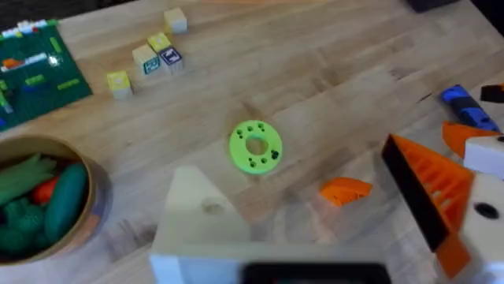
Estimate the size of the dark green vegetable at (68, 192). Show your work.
True size ≈ 9.0 cm
Endpoints: (52, 241), (78, 163)
Size in the image = sqrt((78 - 52)^2 + (241 - 163)^2) = 82 px
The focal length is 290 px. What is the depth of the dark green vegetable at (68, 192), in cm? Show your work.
Depth = focal length * true size / size in the image = 290 * 9.0 / 82 = 31.8 cm
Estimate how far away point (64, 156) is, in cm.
37.4
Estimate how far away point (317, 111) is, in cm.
56.0
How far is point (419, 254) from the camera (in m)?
0.483
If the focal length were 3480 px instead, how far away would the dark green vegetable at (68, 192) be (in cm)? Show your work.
Depth = focal length * true size / size in the image = 3480 * 9.0 / 82 = 382.0 cm
